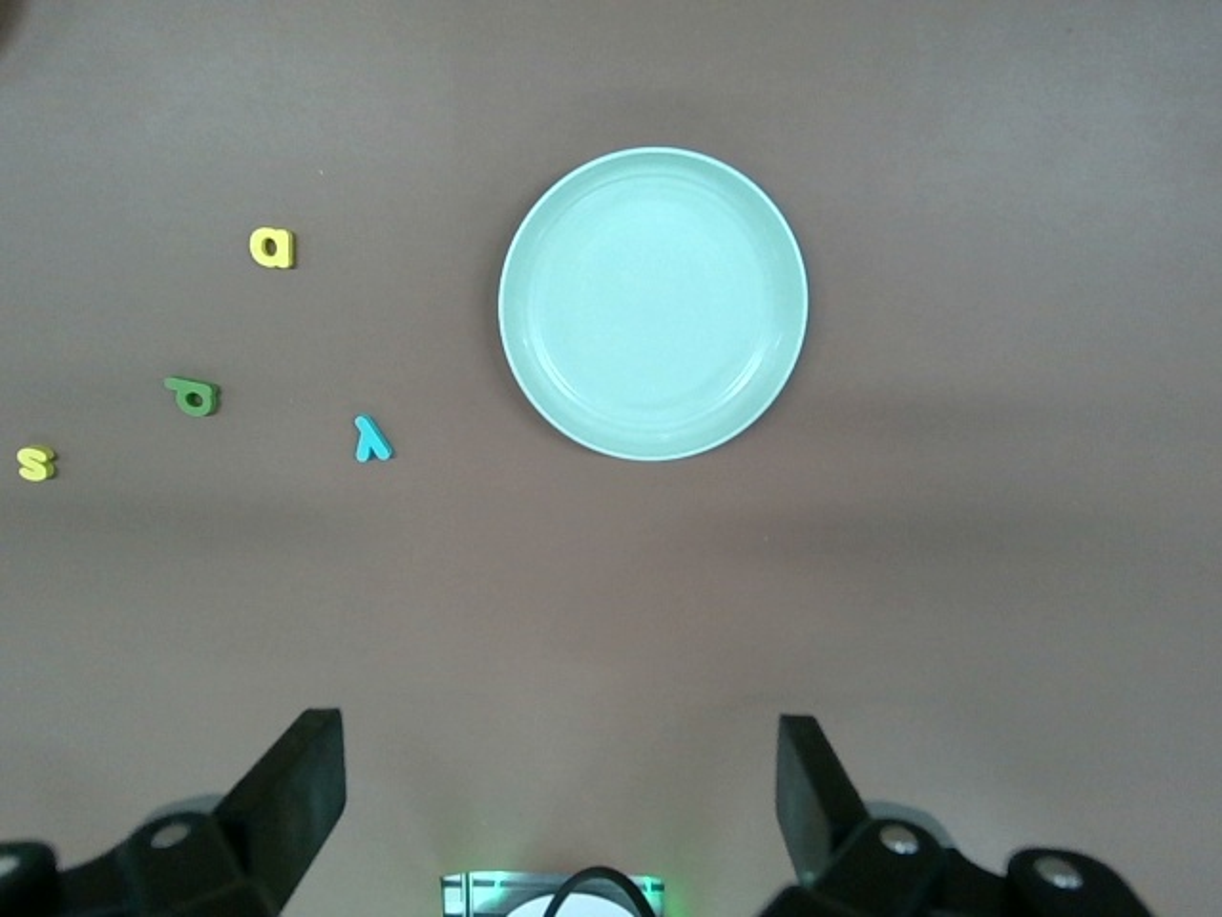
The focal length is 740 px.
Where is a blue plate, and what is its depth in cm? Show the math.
Location: (655, 277)
Endpoints: (653, 148), (653, 459)
Size in pixels = 459 − 148 = 311 px
Actual size ≈ 19.9 cm
Depth = focal length × actual size / size in pixels = 740 × 19.9 / 311 = 47.4 cm
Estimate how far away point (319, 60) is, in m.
0.450
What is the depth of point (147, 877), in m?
0.097
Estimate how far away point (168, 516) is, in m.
0.541
